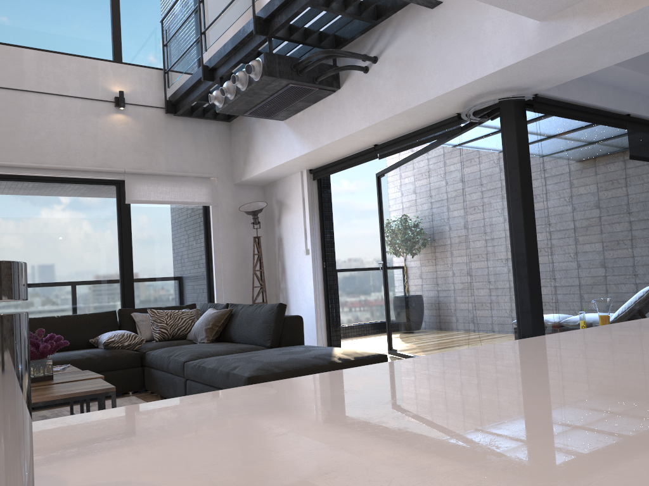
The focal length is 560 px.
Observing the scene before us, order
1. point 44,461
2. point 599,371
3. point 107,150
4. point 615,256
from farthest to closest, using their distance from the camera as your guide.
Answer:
point 107,150 → point 615,256 → point 599,371 → point 44,461

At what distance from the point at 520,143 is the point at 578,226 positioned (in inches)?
35.2

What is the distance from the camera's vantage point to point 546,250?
160 inches

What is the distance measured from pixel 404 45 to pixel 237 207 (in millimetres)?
3137

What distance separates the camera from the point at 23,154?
5421 mm

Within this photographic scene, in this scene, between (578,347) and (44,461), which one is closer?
(44,461)

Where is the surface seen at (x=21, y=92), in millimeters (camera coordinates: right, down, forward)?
(-2941, -1544, 5451)

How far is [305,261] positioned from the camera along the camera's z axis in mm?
6081

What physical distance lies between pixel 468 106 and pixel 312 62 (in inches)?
49.2

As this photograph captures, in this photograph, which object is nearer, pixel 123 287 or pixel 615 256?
pixel 615 256

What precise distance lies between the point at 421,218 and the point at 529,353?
15.5 ft

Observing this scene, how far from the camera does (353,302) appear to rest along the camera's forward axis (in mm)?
8827

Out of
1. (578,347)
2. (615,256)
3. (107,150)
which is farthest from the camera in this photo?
(107,150)

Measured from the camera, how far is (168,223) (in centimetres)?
624

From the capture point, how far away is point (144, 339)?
4878mm

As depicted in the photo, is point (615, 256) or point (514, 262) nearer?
point (514, 262)

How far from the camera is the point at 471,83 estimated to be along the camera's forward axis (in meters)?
3.64

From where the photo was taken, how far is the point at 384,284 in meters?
6.31

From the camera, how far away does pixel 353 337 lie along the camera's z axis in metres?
8.61

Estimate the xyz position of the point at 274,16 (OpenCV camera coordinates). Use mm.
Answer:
(-384, -1814, 4335)

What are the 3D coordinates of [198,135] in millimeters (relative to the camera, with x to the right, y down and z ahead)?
(-1447, -1328, 6430)

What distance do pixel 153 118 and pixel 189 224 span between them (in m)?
1.23

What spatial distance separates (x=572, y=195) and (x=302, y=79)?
231 centimetres
